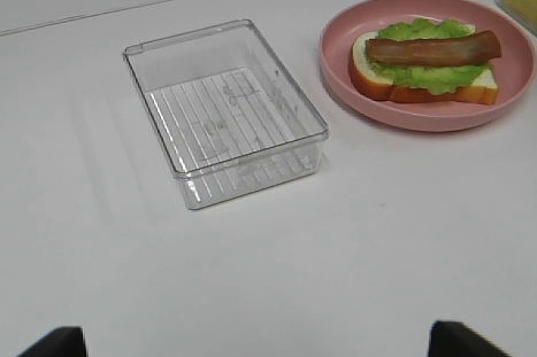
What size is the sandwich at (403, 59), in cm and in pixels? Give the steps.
True span ≈ 13.1 cm
Edges: (350, 59), (489, 61)
Apparent span = sqrt((489 - 350)^2 + (61 - 59)^2) = 139 px
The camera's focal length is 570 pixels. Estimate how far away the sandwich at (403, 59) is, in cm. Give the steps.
Distance from the camera = focal length * true span / apparent span = 570 * 13.1 / 139 = 53.7 cm
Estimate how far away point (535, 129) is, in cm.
53.1
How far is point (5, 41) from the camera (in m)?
0.647
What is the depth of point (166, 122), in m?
0.550
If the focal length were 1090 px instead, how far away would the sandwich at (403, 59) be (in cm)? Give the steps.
Distance from the camera = focal length * true span / apparent span = 1090 * 13.1 / 139 = 102.7 cm
